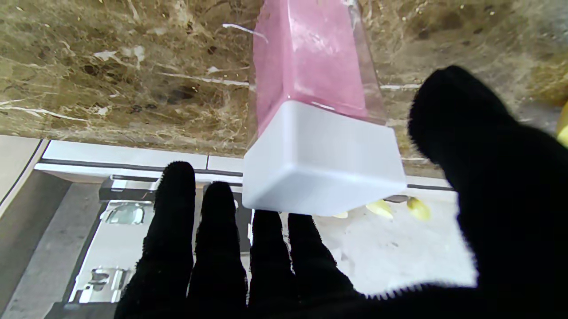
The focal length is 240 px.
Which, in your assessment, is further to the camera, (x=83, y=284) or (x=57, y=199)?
(x=57, y=199)

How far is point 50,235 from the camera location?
0.30m

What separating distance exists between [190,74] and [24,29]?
126mm

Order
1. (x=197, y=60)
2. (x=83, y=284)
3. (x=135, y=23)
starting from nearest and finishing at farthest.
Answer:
(x=135, y=23) → (x=197, y=60) → (x=83, y=284)

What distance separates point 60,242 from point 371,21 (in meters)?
0.42

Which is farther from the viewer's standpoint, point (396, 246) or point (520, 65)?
point (396, 246)

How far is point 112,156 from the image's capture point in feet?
1.22

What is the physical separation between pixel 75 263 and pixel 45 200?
0.11 m

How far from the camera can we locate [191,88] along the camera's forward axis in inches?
9.77

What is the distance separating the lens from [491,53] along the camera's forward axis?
21.3cm

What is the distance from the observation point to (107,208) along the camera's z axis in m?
0.33

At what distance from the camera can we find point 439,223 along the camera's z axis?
40.7 centimetres

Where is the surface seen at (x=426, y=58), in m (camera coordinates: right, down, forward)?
(0.136, -0.090, 0.217)

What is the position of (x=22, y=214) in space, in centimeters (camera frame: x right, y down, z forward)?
(-32.6, 7.2, 30.6)

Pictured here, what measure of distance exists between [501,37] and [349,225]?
0.946ft

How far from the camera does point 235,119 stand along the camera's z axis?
0.996ft

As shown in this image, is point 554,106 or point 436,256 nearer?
point 554,106

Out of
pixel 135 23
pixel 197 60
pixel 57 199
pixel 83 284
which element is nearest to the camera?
pixel 135 23

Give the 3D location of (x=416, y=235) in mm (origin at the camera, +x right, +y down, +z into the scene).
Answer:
(224, 123, 385)

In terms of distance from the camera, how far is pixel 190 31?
0.19 m

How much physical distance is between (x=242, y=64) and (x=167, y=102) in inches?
4.15

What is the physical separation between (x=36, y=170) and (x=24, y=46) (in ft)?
0.73

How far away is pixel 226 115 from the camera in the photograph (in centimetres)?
29.5
